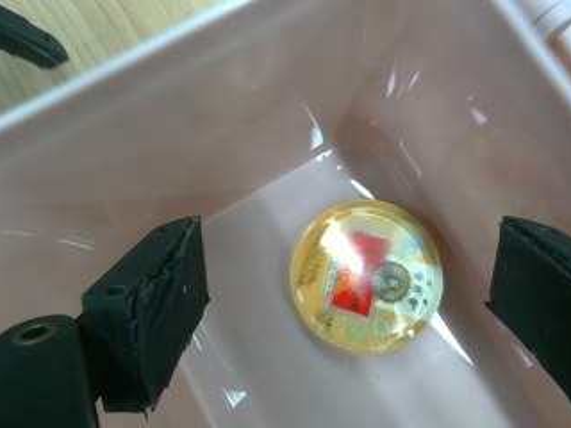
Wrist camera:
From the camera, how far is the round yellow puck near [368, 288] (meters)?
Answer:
0.181 meters
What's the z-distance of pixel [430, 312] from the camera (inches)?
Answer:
7.0 inches
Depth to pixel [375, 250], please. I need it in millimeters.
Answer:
183 millimeters
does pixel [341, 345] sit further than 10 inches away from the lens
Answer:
no
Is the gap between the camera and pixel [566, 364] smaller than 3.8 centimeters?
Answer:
no
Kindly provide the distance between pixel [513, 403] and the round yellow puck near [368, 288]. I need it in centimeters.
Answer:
9.2 centimeters
